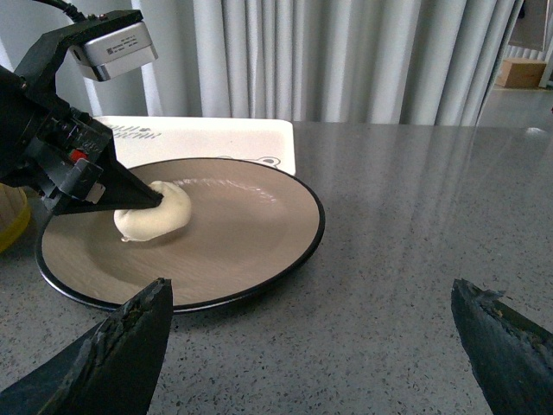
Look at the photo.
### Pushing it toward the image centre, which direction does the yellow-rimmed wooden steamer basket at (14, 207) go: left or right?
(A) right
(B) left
A

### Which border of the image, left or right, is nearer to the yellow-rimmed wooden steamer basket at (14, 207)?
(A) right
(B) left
B

